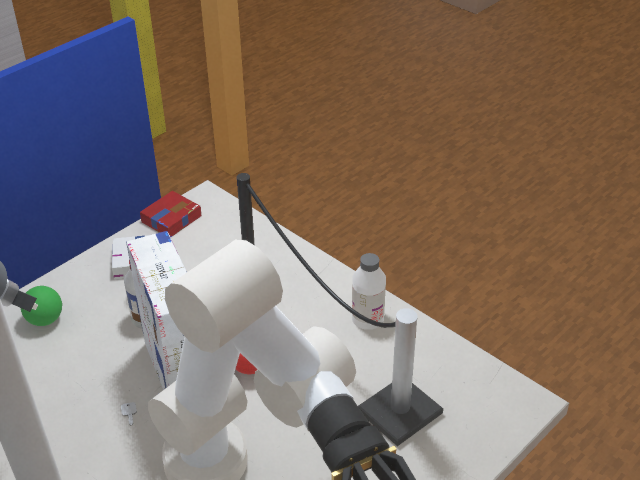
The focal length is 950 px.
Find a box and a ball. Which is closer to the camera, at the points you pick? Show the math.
Box: at (171, 213), depth ≈ 176.4 cm
Ball: at (45, 308), depth ≈ 154.0 cm
Comparison: 154.0 < 176.4
Closer: ball
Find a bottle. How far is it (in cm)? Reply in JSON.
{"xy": [368, 291], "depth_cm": 151.1}
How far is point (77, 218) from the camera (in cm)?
193.4
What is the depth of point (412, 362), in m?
1.35
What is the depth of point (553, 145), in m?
3.01
